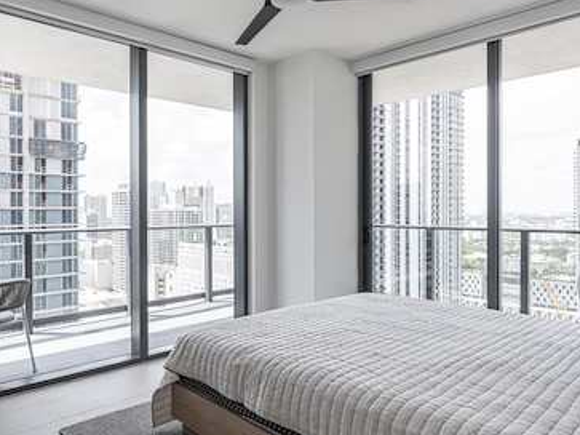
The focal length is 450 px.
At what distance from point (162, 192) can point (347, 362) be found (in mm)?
2984

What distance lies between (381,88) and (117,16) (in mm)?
2641

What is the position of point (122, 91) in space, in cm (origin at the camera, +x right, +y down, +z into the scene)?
(-160, -119, 410)

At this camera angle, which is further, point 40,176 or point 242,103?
point 242,103

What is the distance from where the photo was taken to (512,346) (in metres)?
2.21

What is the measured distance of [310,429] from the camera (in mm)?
1705

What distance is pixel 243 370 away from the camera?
2005 mm

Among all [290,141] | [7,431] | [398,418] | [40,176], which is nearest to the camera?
[398,418]

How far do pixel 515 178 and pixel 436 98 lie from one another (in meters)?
1.05

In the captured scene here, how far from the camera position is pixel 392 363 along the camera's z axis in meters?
1.92

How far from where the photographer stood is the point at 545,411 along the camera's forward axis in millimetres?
1536

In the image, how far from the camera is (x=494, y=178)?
3.91 metres

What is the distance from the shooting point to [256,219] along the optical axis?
4457mm

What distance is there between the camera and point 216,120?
465 cm

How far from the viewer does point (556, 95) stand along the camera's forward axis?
3806mm

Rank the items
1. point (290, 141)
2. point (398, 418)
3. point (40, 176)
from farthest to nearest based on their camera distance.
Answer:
point (290, 141)
point (40, 176)
point (398, 418)

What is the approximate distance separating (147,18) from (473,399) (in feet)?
10.4

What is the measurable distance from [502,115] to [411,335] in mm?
2365

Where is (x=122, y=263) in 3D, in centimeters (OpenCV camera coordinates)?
(-170, 46, 438)

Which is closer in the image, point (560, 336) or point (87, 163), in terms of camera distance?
point (560, 336)

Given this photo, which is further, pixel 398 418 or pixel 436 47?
pixel 436 47

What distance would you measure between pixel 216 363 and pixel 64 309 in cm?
273

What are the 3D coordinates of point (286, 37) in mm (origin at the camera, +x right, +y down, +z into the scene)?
(-50, -1535, 3894)
